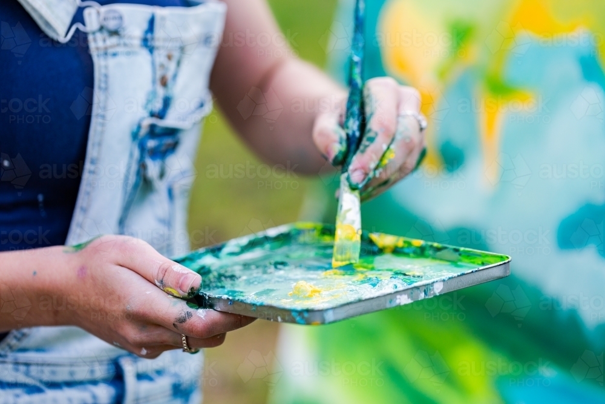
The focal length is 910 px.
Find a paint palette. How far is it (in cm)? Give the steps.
Location: (322, 288)
Endpoints: (177, 261), (509, 268)
Size in the image = √((509 - 177)² + (268 - 261)²) = 332 px
Real size ≈ 27.0 cm
Depth = focal length · real size / size in the image = 910 · 27.0 / 332 = 74.0 cm
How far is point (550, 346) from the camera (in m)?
0.847
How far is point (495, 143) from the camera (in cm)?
89.6
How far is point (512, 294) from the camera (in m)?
0.878
